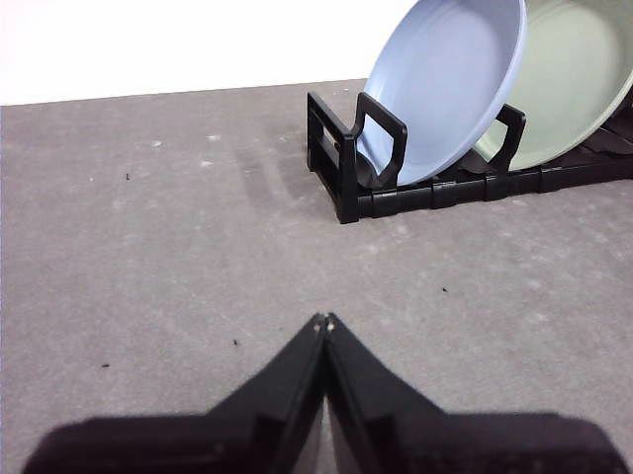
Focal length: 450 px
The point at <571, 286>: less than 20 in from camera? yes
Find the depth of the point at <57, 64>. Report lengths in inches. 24.6 in
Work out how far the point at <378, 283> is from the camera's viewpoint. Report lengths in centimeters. 31.7 cm
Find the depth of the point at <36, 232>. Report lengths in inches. 14.3 in
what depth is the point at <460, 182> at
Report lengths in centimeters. 40.3 cm
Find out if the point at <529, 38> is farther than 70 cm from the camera no
